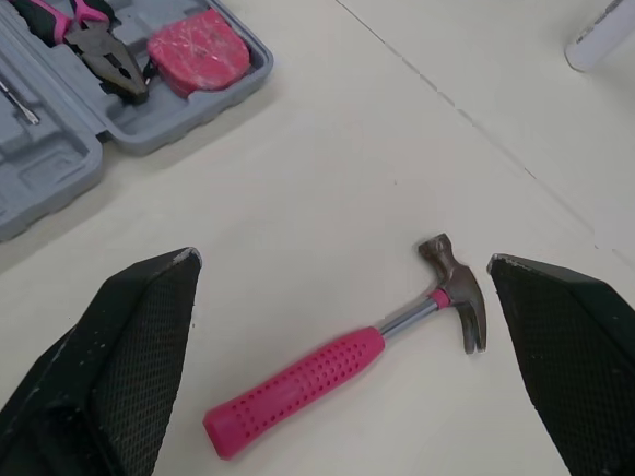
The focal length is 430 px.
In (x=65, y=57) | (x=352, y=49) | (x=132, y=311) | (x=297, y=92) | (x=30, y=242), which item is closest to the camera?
(x=132, y=311)

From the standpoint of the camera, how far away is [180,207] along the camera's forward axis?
0.808 ft

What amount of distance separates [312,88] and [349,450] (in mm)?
235

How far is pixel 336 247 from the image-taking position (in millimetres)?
265

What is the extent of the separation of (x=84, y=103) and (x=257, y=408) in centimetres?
18.8

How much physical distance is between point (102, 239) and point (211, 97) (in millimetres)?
104

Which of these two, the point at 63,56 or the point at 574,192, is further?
the point at 574,192

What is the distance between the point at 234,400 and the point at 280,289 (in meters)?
0.07

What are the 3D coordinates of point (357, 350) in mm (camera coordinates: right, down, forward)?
(22, 61, 231)

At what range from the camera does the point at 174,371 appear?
0.276 feet

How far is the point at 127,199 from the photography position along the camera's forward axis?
0.24m

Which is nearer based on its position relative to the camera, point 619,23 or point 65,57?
point 65,57

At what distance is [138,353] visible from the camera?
0.07 m

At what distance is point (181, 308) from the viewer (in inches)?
3.53

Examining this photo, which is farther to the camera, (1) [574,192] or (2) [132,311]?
(1) [574,192]

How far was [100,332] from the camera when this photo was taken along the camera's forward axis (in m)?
0.06

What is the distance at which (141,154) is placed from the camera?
0.25 m

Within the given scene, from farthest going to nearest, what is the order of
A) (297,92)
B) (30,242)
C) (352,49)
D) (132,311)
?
(352,49)
(297,92)
(30,242)
(132,311)

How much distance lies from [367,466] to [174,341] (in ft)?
0.58

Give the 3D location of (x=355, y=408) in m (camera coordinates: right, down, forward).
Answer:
(0.021, 0.093, 0.232)

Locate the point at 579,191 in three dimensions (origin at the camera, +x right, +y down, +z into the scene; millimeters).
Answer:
(214, -38, 346)

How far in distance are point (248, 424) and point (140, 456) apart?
14.4 cm

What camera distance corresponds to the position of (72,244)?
22.3 cm
